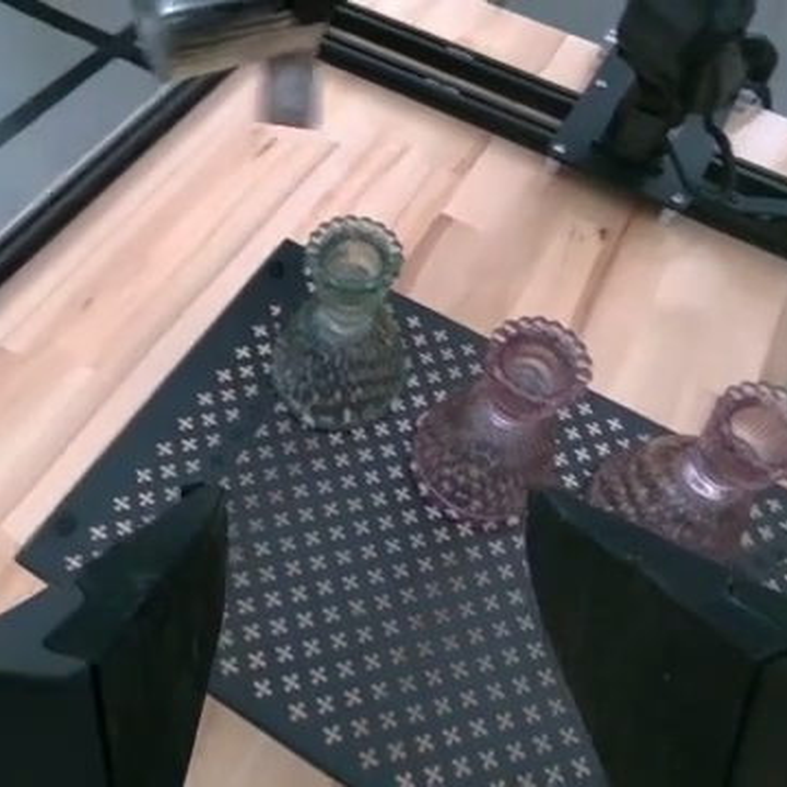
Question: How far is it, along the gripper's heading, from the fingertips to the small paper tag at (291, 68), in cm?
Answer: 34.1

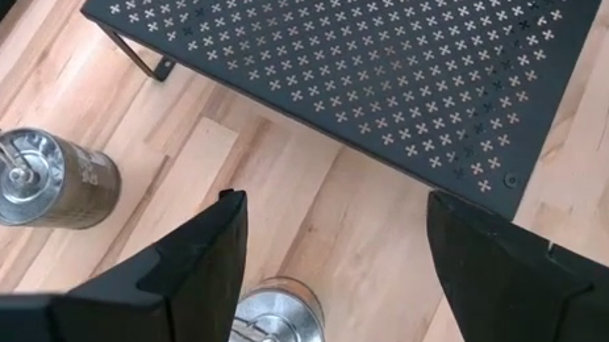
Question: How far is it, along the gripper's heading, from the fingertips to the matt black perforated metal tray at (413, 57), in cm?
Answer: 18.6

